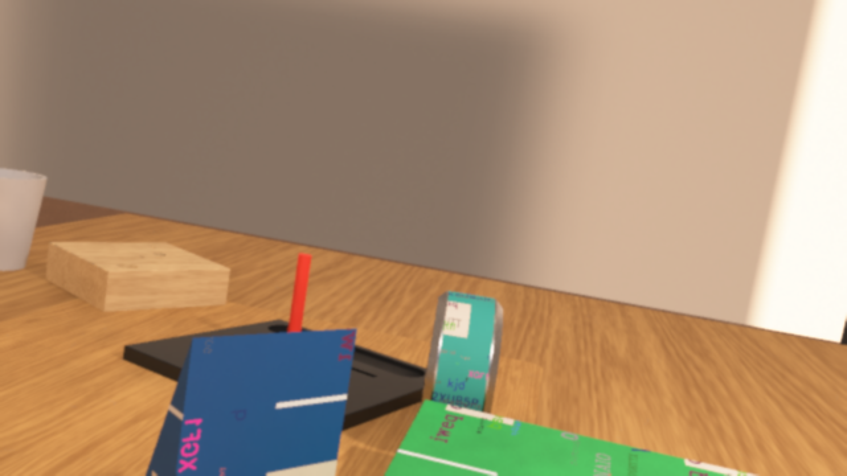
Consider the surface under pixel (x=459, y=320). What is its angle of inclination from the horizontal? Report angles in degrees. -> 37
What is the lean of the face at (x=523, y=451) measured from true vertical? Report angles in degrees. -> 79
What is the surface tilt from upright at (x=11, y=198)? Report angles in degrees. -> 7
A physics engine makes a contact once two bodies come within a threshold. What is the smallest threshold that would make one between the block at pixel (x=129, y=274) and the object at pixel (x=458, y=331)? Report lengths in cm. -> 25.5
